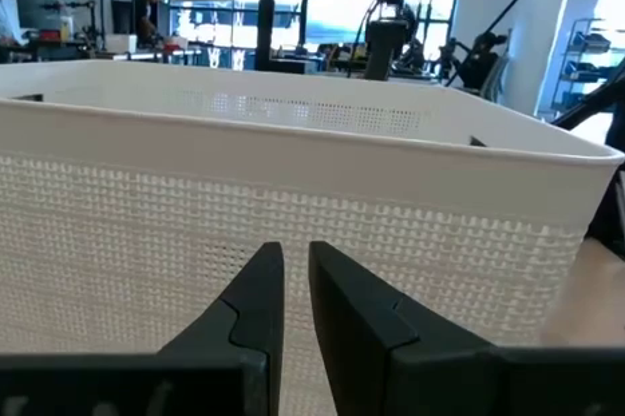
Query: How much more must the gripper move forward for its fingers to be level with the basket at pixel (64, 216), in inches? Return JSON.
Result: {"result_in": 3.1}
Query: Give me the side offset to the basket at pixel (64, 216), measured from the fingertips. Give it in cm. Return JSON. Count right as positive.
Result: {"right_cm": -9.4}
